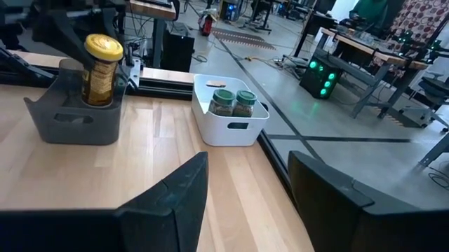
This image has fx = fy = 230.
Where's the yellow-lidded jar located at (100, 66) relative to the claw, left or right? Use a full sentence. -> Compared with the jaws, the yellow-lidded jar located at (100, 66) is off to the left.
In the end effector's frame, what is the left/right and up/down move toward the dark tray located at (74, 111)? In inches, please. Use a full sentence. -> To center the dark tray located at (74, 111) on the tool axis, the gripper moves 9.7 in left and 1.8 in down.
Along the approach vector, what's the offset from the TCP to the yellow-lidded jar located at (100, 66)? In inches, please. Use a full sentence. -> Along the gripper's pointing direction, the yellow-lidded jar located at (100, 66) lies ahead of the fingertips by 9.5 in.
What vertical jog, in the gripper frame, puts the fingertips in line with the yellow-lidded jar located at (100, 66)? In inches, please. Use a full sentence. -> The TCP, moving up or down in the gripper frame to center on the yellow-lidded jar located at (100, 66), needs to go 0.9 in up.
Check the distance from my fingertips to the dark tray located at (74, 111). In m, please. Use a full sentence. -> Distance from the claw tips to the dark tray located at (74, 111) is estimated at 0.352 m.
